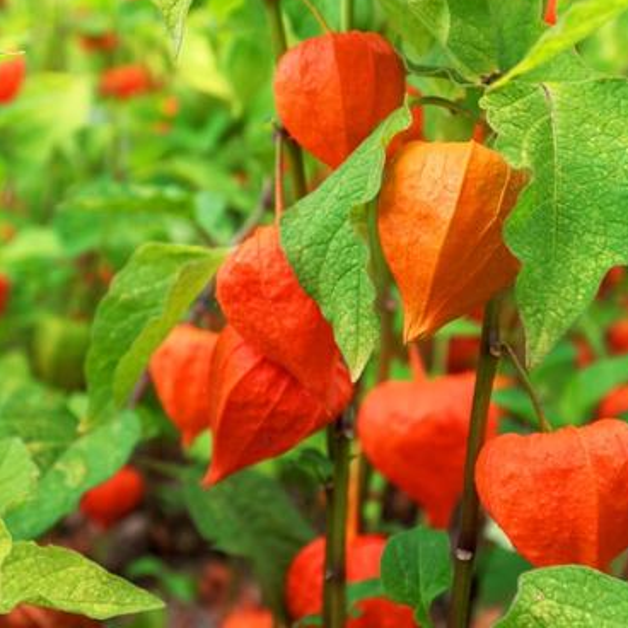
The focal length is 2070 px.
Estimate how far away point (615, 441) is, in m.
0.541
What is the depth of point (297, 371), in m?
0.573
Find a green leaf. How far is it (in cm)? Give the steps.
Pixel: (577, 186)
Edges: (533, 364), (587, 70)
Apparent span = √((587 − 533)² + (364 − 70)²) = 299 px
Actual span ≈ 7.3 cm
Depth = focal length × actual span ÷ apparent span = 2070 × 7.3 ÷ 299 = 50.5 cm
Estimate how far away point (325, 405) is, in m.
0.579
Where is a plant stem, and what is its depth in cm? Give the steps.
Pixel: (528, 386)
Edges: (505, 343), (550, 430)
Apparent span = √((550 − 505)² + (430 − 343)²) = 98 px
Actual span ≈ 2.7 cm
Depth = focal length × actual span ÷ apparent span = 2070 × 2.7 ÷ 98 = 57.0 cm
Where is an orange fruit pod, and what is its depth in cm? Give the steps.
Pixel: (446, 229)
Edges: (432, 333), (454, 142)
Apparent span = √((454 − 432)² + (333 − 142)²) = 192 px
Actual span ≈ 4.9 cm
Depth = focal length × actual span ÷ apparent span = 2070 × 4.9 ÷ 192 = 52.8 cm
